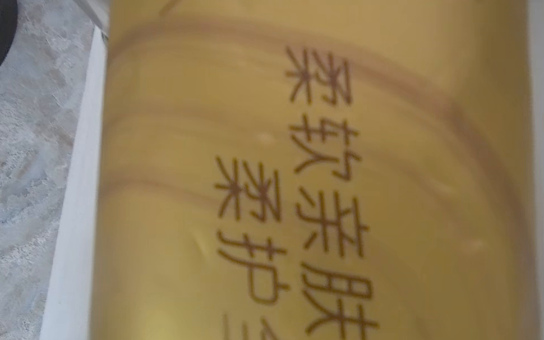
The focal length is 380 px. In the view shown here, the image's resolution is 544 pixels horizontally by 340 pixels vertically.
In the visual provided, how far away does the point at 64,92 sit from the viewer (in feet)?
0.880

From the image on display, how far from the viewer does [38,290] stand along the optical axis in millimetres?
229

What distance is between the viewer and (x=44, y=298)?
8.93 inches

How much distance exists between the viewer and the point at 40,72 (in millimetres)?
277

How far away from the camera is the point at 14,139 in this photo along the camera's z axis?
10.44 inches

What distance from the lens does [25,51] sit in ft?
0.936

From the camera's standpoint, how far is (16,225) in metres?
0.245

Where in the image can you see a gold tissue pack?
(313,211)
